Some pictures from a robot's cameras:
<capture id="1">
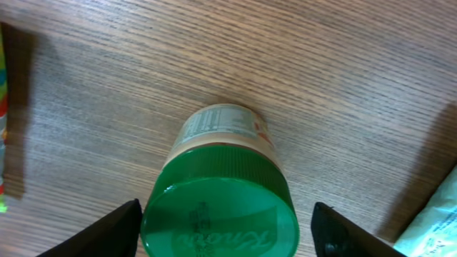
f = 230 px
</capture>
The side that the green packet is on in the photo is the right.
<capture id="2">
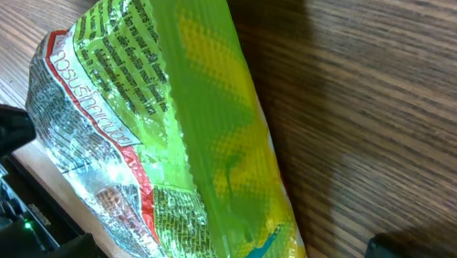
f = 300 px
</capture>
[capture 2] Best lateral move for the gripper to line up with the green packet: left.
